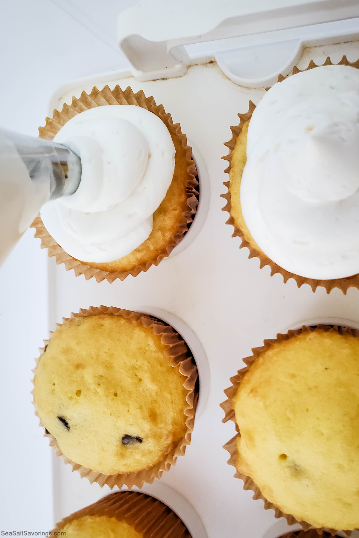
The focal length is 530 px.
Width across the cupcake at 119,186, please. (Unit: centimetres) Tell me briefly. I'd estimate 6.7 centimeters.
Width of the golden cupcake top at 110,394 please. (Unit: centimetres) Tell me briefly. roughly 6.0 centimeters
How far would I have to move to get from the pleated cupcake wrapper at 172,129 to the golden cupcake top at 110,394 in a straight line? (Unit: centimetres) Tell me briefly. Looks like 9.9 centimeters.
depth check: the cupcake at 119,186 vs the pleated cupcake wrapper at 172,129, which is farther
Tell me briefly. The pleated cupcake wrapper is deeper.
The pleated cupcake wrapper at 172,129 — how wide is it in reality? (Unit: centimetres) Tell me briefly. It measures about 7.4 centimeters.
